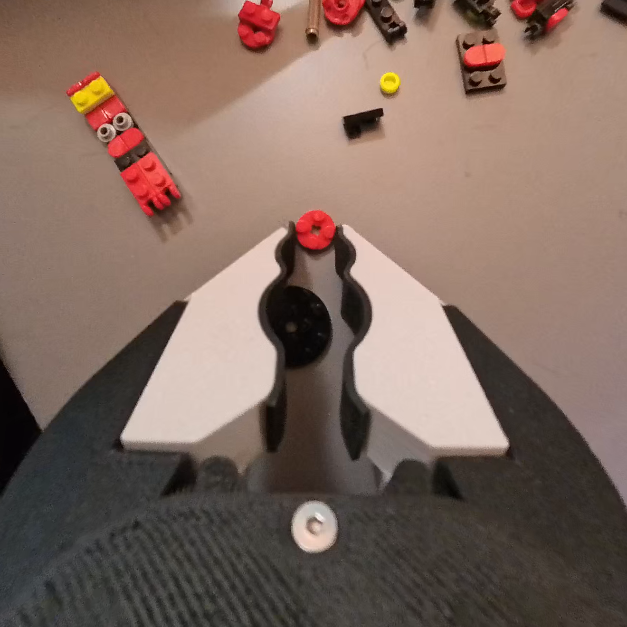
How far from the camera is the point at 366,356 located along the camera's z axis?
0.08 m

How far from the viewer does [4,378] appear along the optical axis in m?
0.17

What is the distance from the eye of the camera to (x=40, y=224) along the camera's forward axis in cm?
16.3

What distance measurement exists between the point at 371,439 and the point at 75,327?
5.60 inches

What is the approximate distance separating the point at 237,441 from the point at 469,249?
0.12 m

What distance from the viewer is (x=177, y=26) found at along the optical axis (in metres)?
0.15

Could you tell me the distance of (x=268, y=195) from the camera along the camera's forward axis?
6.12 inches

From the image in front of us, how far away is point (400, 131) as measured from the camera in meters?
0.15

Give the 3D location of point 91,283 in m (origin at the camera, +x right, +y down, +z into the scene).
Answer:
(-0.094, -0.014, 0.162)

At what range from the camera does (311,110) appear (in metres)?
0.15

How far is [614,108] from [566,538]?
0.550 feet

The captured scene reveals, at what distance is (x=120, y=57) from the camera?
0.514ft

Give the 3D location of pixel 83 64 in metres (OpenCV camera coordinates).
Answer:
(-0.103, -0.112, 0.158)

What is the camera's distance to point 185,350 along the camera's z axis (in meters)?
0.08

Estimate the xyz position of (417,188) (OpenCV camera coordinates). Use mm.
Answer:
(43, -53, 151)
